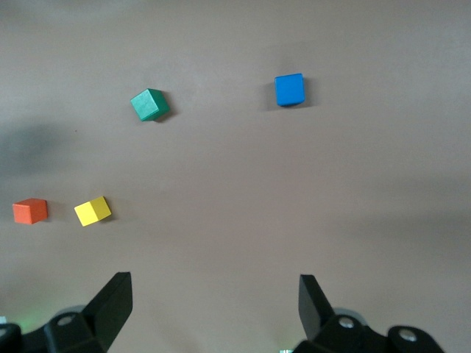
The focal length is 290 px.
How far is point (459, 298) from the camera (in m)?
0.57
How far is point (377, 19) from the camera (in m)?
0.50
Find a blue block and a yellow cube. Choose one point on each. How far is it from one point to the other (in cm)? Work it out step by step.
Blue block: pixel (290, 84), depth ~ 49.9 cm
Yellow cube: pixel (90, 212), depth ~ 66.1 cm
Difference across the image ~ 49.9 cm
Depth difference = 66.1 - 49.9 = 16.2 cm
Straight-line distance = sqrt(difference across the image**2 + depth difference**2) = sqrt(49.9**2 + 16.2**2) = 52.5 cm
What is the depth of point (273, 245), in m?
0.63
